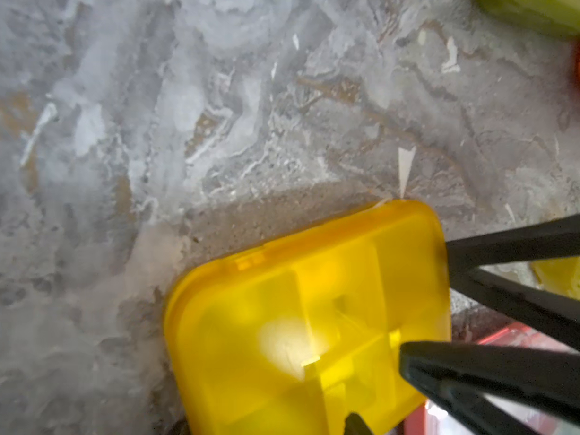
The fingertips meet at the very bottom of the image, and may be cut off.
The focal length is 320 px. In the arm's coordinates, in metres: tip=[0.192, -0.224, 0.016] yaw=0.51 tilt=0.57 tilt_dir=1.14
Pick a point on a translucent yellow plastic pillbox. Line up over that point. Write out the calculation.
Translucent yellow plastic pillbox: at (291, 318)
Going straight down, the gripper lands at: (266, 429)
Error right in the picture ≈ 0.004 m
Error up in the picture ≈ 0.034 m
Picture right, in the arm's axes = (cos(yaw), sin(yaw)) = (cos(0.51), sin(0.51)) = (0.873, 0.488)
Picture up, in the arm's axes = (-sin(yaw), cos(yaw)) = (-0.488, 0.873)
Move = error right * picture right + error up * picture up = 0.004 * (0.873, 0.488) + 0.034 * (-0.488, 0.873) = (-0.013, 0.032) m
New position = tip + move = (0.192, -0.224) + (-0.013, 0.032) = (0.179, -0.192) m
Distance to move = sqrt((-0.013)^2 + 0.032^2) = 0.035 m
Lined up to begin with (within 0.02 m)? 0.035 >= 0.02, so no
